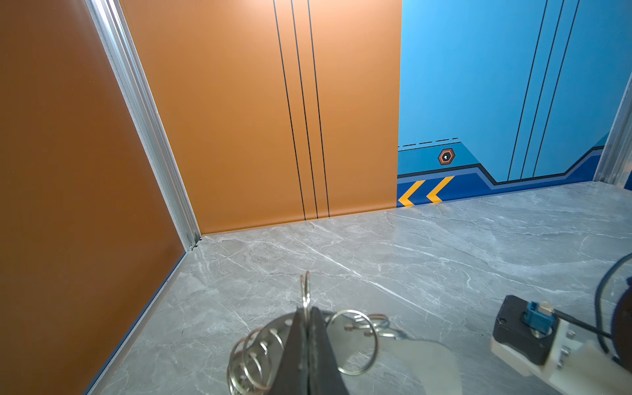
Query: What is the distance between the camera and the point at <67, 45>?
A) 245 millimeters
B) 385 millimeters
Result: B
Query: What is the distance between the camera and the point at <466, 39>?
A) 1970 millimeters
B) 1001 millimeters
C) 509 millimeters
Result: C
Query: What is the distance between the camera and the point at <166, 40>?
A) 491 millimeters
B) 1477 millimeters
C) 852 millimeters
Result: A
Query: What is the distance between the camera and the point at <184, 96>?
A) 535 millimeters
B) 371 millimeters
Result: A
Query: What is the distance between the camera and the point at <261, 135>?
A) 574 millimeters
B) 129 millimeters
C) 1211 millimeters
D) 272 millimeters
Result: A
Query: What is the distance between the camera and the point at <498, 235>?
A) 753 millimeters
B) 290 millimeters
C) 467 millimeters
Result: C
